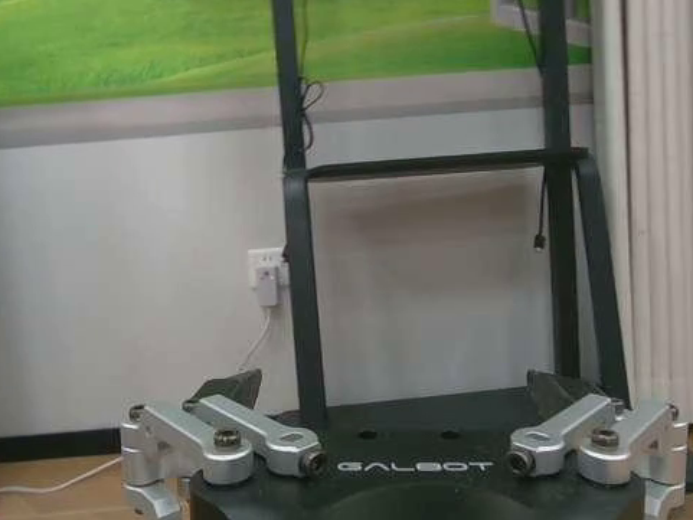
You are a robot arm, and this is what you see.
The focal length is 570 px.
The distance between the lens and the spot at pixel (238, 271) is 1.2 meters.
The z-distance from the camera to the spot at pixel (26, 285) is 1.2 meters.
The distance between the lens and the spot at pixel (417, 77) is 1.2 meters.
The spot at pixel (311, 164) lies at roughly 1.2 meters from the camera.
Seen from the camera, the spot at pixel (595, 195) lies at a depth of 1.0 meters.
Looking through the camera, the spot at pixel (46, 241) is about 1.2 meters away.
